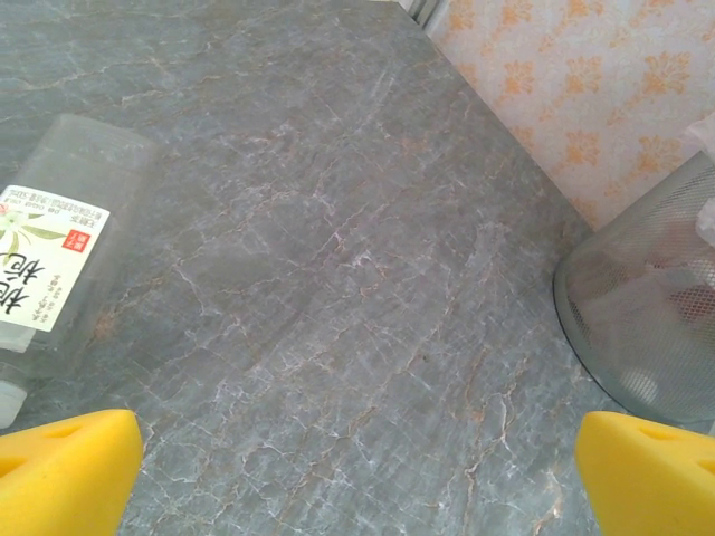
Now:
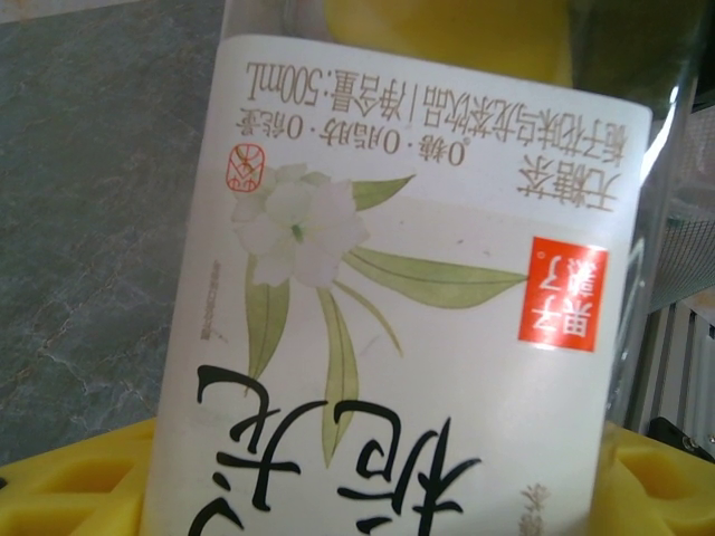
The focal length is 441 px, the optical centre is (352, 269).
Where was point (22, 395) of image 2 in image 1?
[152, 299]
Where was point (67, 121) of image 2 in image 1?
[236, 82]
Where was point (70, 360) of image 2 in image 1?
[195, 282]
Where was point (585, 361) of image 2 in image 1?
moved
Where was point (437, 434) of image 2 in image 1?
moved
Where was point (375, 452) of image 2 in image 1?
moved
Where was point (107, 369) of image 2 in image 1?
[223, 299]
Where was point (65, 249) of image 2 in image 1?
[211, 187]
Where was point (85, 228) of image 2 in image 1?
[231, 174]
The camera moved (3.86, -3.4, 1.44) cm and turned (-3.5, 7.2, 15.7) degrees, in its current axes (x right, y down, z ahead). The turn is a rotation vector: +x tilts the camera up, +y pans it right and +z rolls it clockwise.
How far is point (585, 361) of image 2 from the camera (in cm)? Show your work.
Same point in image 1: it moved, so can't triangulate
Estimated depth ~ 5.3 cm
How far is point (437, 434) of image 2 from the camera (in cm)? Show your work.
Same point in image 1: it moved, so can't triangulate
Estimated depth ~ 5.1 cm
